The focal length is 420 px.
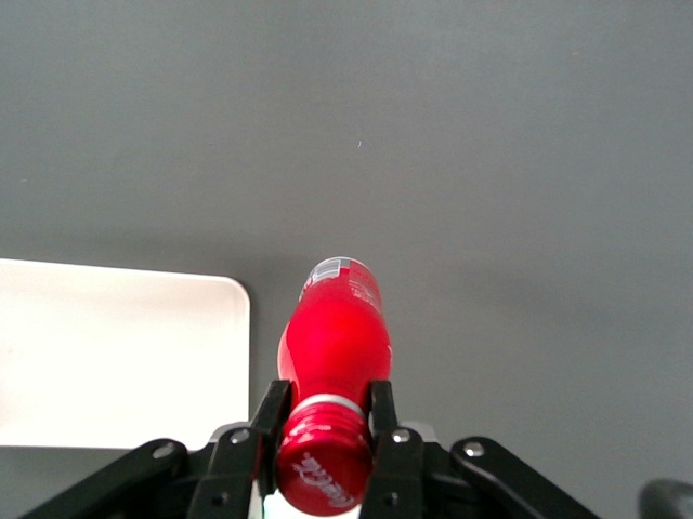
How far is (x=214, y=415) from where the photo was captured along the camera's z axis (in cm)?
58.2

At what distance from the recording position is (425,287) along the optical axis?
1.755 ft

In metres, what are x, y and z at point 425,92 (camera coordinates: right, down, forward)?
(0.081, -0.185, 0.459)

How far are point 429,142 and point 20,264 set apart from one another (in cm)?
51.2

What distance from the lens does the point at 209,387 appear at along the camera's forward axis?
1.860 feet

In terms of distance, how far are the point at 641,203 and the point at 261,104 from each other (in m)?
0.47

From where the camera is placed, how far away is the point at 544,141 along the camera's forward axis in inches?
18.96

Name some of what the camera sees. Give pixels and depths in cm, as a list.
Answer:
- bottle [332,335]: 16.4 cm

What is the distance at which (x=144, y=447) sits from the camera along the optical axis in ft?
0.34

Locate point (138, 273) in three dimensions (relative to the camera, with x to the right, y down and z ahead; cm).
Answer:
(-26.3, 1.6, 51.1)

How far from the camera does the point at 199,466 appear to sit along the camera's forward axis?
10.1cm

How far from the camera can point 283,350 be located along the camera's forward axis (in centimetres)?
17.3

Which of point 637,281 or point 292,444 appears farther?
point 637,281

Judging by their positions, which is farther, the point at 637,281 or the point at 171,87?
the point at 637,281

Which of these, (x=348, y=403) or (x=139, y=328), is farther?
(x=139, y=328)

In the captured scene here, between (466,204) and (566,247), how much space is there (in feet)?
0.48

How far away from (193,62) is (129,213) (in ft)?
0.62

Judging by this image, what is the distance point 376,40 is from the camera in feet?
1.44
